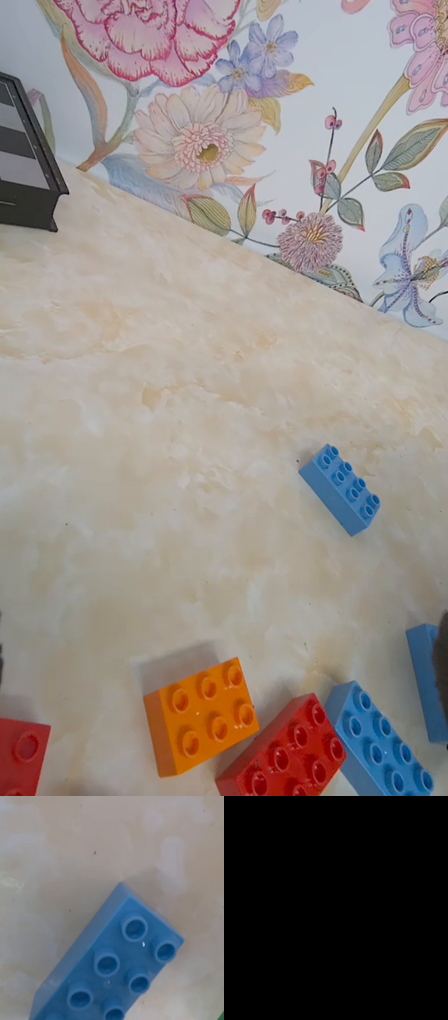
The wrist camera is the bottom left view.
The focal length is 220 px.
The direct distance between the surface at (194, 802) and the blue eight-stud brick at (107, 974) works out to 0.075 m.
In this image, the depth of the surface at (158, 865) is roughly 0.096 m.
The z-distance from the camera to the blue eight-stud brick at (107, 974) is 0.081 m.
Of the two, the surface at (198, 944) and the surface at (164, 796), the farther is the surface at (198, 944).
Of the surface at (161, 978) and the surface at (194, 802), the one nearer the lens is the surface at (194, 802).
